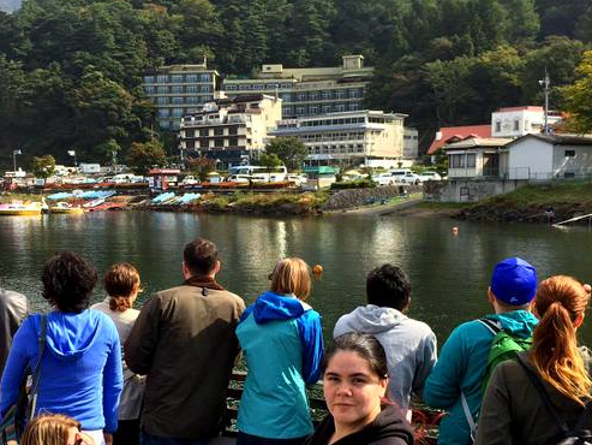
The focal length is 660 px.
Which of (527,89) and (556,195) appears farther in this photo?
(527,89)

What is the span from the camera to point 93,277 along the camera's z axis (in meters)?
3.35

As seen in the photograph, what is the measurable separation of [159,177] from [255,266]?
53.1 meters

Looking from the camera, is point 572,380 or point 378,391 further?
point 572,380

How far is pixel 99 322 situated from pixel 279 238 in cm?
3667

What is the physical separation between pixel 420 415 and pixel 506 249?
31065 millimetres

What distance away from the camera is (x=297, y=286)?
3.34 meters

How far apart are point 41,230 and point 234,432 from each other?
47.4m

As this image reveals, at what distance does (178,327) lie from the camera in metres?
3.45

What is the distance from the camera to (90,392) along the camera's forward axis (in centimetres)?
322

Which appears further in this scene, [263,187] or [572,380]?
[263,187]

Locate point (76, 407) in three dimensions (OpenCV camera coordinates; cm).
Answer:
(-109, 92, 316)

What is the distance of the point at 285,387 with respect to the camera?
127 inches

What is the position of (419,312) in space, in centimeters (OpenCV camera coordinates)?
(350, 257, 1901)

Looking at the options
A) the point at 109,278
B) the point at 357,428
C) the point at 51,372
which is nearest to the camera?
the point at 357,428

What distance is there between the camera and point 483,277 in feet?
81.2

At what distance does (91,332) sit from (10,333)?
72 centimetres

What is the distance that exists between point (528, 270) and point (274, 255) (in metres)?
28.9

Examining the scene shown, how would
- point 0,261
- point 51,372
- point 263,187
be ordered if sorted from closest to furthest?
point 51,372
point 0,261
point 263,187

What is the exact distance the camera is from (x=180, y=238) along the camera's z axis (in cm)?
4004

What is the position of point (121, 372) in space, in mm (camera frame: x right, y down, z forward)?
(-948, 814, 3495)

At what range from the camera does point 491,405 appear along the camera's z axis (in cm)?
243

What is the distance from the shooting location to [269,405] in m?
3.24
